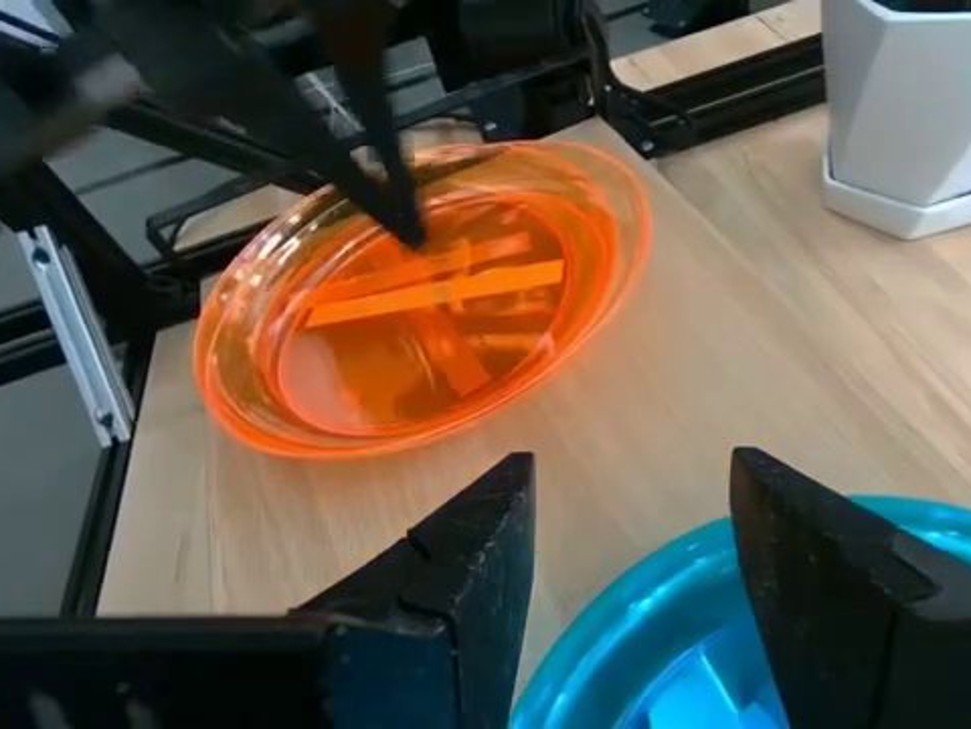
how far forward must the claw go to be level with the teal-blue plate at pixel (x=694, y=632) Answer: 1.9 cm
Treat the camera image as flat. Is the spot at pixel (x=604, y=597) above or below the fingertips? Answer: below
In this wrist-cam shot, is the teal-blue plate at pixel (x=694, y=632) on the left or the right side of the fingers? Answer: right
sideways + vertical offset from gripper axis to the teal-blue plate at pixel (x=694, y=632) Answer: 1.6 cm right; 5.0 cm down
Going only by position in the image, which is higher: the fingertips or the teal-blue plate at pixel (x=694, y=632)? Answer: the fingertips
